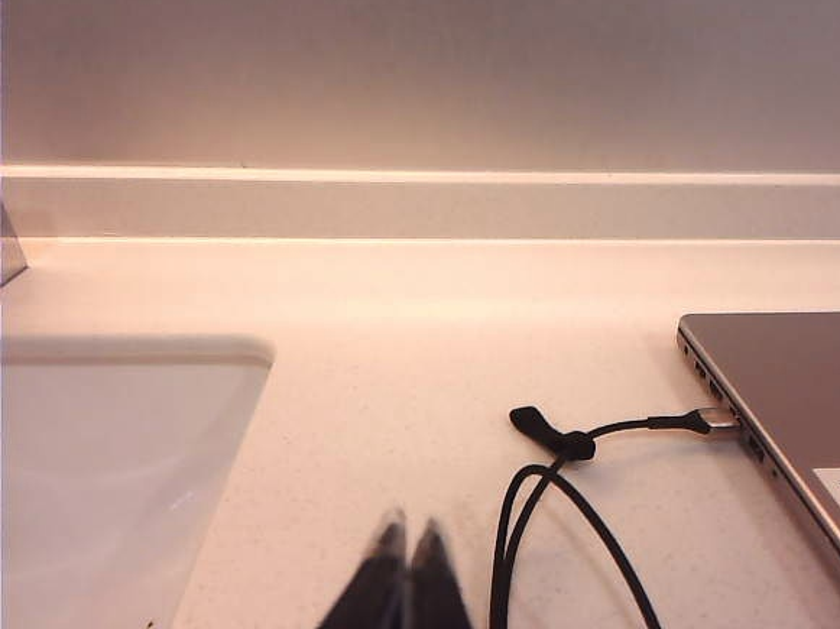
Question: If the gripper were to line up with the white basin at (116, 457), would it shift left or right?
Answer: left

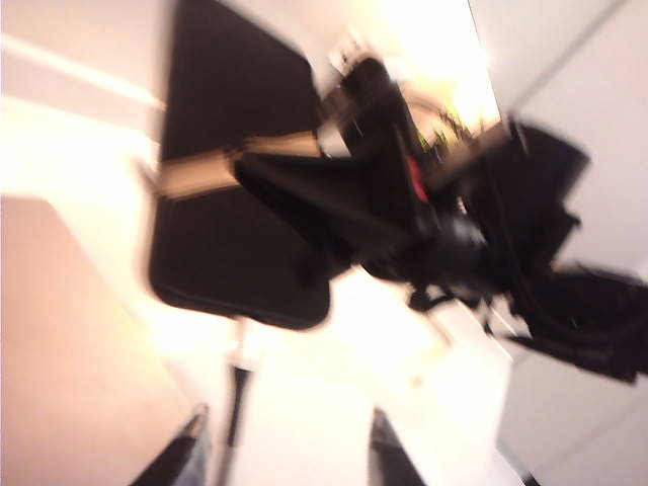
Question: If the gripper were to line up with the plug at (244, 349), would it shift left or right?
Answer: left

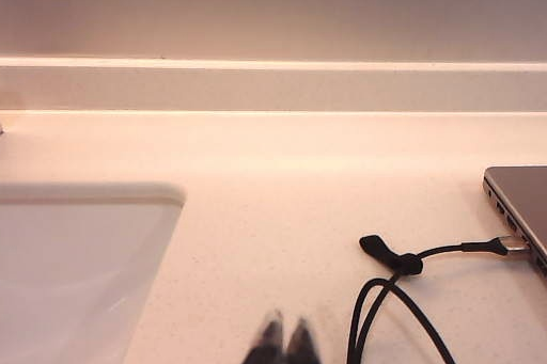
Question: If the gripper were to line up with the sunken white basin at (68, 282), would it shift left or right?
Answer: left

